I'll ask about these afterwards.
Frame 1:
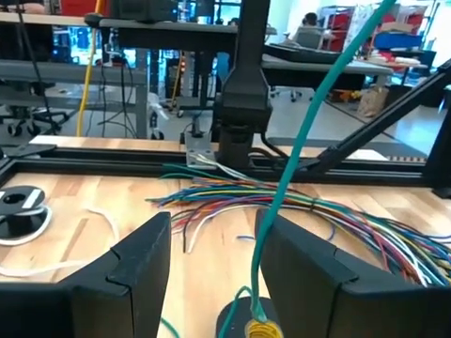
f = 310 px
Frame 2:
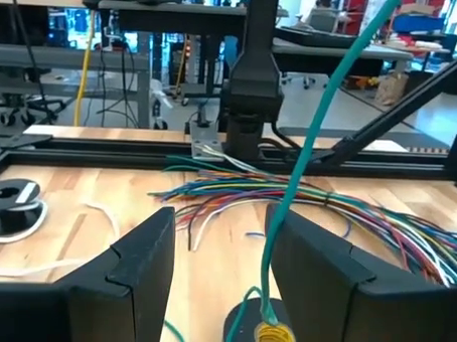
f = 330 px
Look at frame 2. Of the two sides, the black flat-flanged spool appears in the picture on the left.
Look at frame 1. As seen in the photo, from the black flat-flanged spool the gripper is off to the right.
